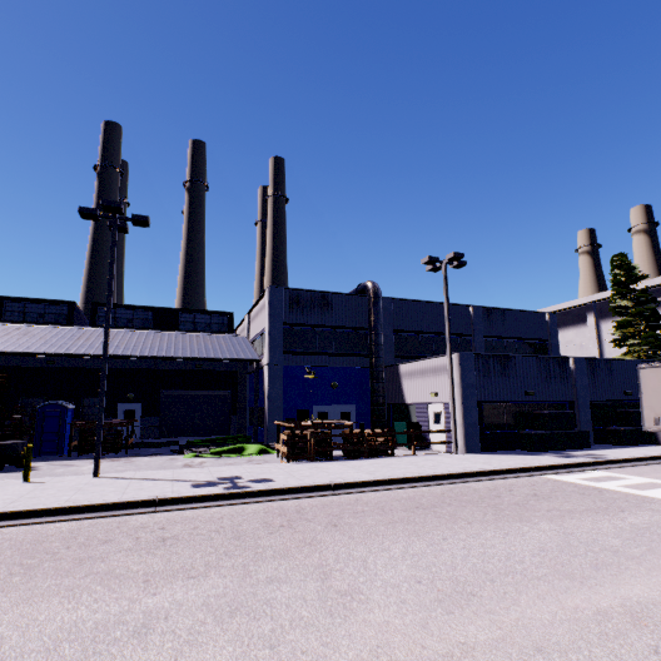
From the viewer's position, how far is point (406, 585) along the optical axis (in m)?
5.84

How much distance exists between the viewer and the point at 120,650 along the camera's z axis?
14.2 ft

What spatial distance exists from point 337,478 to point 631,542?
789 cm

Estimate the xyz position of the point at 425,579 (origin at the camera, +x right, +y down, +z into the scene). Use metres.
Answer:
(1.45, 3.84, 6.05)

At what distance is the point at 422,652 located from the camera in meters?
4.22

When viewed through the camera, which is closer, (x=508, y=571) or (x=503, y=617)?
(x=503, y=617)

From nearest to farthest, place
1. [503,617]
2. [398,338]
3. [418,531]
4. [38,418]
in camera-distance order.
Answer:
[503,617]
[418,531]
[38,418]
[398,338]

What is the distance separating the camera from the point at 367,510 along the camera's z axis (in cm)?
1013

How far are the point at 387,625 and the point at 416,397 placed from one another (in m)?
19.6

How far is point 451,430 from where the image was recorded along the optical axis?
20.0m

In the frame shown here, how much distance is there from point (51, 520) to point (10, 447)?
9.96 metres

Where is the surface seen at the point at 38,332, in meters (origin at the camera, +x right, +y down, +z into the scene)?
(-18.75, 0.20, 25.63)

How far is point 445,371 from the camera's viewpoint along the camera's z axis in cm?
2148

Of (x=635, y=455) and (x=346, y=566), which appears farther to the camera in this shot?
(x=635, y=455)

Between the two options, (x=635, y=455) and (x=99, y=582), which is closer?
(x=99, y=582)

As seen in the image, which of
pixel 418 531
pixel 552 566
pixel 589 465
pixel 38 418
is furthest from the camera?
pixel 38 418

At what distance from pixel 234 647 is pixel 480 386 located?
60.6ft

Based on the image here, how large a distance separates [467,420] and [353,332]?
10.4m

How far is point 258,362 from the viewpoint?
2605 cm

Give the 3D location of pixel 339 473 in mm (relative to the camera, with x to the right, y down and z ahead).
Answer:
(332, 5133, 14074)

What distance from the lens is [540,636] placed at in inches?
177

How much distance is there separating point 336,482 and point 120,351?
1757cm

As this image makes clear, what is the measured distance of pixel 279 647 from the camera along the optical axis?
4339mm
